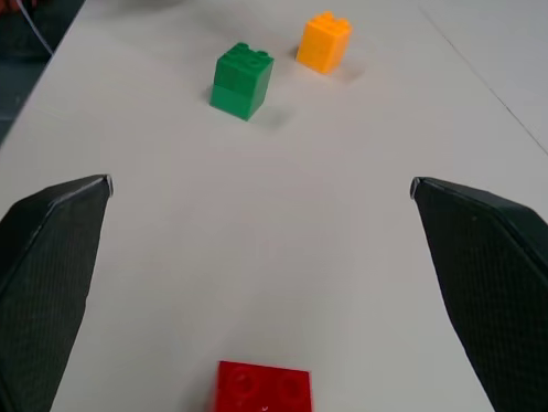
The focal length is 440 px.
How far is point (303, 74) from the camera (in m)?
0.363
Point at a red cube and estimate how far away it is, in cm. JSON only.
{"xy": [264, 394], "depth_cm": 13.4}
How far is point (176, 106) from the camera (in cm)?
30.1
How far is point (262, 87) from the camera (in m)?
0.302
